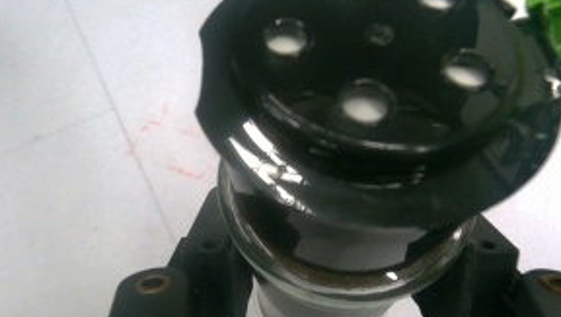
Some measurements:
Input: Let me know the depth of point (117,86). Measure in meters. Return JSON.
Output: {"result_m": 0.244}
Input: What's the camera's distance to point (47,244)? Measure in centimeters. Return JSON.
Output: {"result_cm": 19.4}
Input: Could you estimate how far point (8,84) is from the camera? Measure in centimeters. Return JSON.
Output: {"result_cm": 24.6}
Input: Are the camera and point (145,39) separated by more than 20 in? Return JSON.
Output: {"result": false}
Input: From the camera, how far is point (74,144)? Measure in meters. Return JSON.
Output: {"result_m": 0.223}
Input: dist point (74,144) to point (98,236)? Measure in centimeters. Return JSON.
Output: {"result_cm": 5.6}
